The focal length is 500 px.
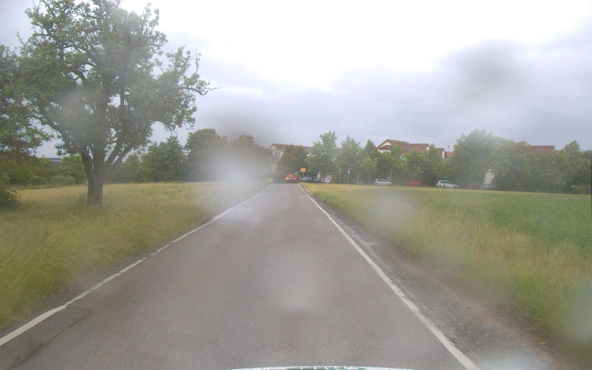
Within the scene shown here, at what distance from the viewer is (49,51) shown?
17768 millimetres

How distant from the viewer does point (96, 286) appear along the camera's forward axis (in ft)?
23.1

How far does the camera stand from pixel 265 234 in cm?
1304

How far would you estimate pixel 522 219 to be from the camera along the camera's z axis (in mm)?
13231

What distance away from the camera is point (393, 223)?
12.8 meters

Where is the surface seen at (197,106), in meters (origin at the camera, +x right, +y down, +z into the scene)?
(-4.07, -2.85, 19.66)

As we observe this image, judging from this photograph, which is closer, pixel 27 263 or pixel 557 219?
pixel 27 263

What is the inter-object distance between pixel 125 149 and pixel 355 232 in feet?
35.5

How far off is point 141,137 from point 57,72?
4.65 m

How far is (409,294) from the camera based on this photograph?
6919mm

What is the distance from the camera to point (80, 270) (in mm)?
7838

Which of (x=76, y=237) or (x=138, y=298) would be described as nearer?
(x=138, y=298)

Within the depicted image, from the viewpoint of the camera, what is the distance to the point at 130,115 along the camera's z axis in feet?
59.7

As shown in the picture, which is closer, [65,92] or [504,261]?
[504,261]

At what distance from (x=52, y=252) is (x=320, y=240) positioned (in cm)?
698

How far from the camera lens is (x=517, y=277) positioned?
628cm

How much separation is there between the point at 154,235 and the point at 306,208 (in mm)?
13330

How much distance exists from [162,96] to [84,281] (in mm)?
11041

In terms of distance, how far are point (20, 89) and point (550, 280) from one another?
1490 centimetres

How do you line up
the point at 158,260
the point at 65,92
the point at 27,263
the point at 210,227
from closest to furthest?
the point at 27,263 < the point at 158,260 < the point at 210,227 < the point at 65,92

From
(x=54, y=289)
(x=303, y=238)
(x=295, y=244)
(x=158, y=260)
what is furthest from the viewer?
(x=303, y=238)

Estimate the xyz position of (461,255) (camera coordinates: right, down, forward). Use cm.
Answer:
(273, 118, 846)

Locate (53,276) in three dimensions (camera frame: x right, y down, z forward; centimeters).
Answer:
(-351, 128, 707)
